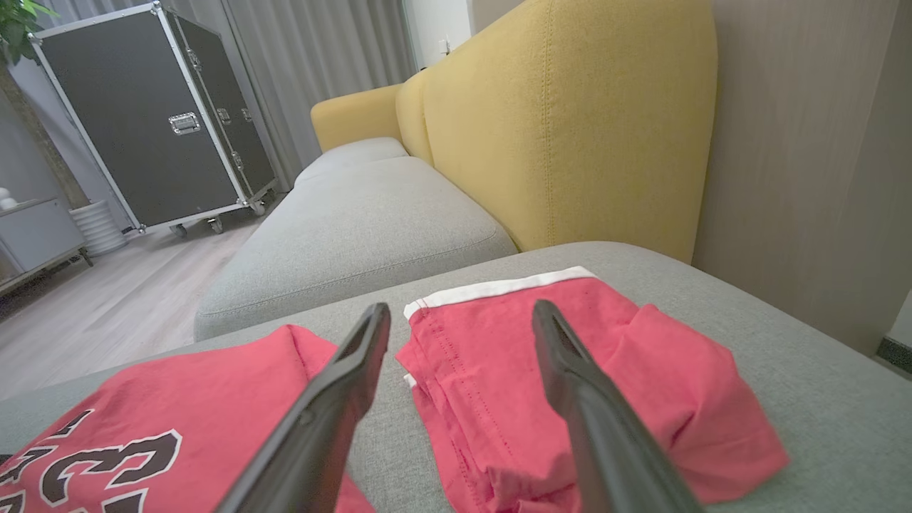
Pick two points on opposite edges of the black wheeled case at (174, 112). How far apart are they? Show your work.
Physical size: about 107.6 cm
Endpoints: (91, 150), (238, 84)
Size in the image = sqrt((238 - 91)^2 + (150 - 84)^2) = 161 px
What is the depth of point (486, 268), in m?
0.43
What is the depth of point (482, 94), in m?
0.66
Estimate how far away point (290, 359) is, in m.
0.26
